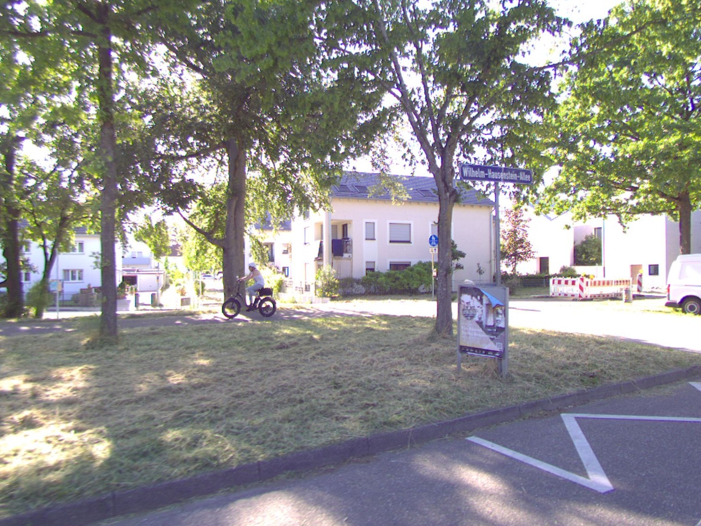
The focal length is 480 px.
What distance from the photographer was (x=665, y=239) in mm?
44803

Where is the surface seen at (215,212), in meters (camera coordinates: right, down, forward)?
(-5.74, -2.09, 20.40)

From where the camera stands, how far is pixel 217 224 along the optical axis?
72.8 ft

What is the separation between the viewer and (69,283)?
45.5 m

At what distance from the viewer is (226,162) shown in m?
19.6

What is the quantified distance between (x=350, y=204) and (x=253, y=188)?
1261cm

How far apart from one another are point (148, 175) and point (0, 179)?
17.4ft

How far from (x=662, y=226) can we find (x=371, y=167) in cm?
3968

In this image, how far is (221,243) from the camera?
18.0 meters

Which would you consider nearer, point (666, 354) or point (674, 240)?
point (666, 354)

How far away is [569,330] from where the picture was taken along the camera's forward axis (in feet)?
37.9

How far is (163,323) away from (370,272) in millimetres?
21464

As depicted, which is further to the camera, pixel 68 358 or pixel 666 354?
pixel 666 354

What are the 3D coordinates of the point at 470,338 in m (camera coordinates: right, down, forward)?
(1.58, 0.97, 6.39)

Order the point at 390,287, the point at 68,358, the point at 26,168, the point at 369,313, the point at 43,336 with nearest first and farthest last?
the point at 68,358 → the point at 43,336 → the point at 369,313 → the point at 26,168 → the point at 390,287

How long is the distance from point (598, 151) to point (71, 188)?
20502 mm

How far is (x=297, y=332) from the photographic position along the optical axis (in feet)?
32.5

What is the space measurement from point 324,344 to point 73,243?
46271 mm

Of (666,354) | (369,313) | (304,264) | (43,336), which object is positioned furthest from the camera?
(304,264)

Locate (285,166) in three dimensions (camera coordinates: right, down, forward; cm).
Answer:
(-279, -401, 2072)

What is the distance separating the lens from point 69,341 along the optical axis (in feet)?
29.6

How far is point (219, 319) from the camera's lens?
13889 mm

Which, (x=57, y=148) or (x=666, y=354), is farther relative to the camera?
(x=57, y=148)
